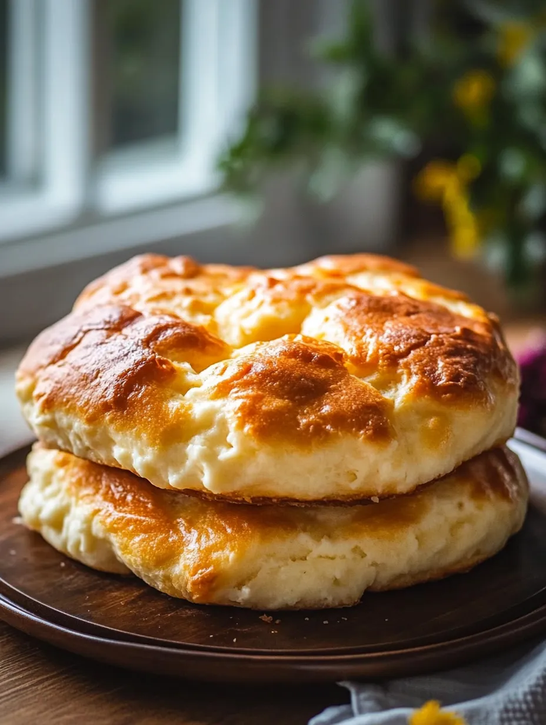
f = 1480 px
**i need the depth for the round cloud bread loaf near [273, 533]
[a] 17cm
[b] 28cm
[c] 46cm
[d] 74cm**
c

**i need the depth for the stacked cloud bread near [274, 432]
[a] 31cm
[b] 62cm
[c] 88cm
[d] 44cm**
d

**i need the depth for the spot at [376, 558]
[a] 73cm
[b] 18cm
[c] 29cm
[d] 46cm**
d

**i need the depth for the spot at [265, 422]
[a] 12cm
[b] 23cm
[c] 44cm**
c

